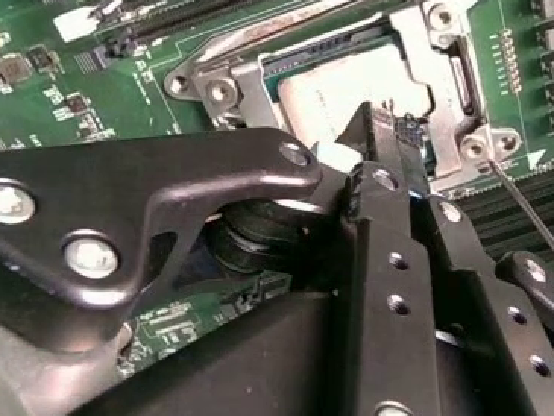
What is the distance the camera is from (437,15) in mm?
170

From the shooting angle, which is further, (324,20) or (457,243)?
(324,20)

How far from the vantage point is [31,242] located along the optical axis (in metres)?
0.071

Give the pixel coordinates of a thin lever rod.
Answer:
[553,239]

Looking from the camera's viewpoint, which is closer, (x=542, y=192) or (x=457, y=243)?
(x=457, y=243)

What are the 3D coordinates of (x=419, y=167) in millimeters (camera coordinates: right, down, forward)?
(34, -10, 140)

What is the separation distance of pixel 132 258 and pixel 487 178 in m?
0.159

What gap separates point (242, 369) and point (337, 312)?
1.9cm

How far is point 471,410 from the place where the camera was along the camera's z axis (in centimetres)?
8.0

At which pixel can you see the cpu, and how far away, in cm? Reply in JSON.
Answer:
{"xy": [336, 93], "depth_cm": 18.0}

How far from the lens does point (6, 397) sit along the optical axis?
6.8cm

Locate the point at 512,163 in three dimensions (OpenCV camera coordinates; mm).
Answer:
(82, -16, 202)

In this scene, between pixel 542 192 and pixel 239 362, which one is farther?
pixel 542 192

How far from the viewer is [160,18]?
0.174 m

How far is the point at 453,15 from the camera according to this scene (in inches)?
6.62

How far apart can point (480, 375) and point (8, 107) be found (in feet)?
0.540

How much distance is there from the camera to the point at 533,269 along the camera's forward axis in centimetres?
11.3

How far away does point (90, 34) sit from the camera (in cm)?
17.9
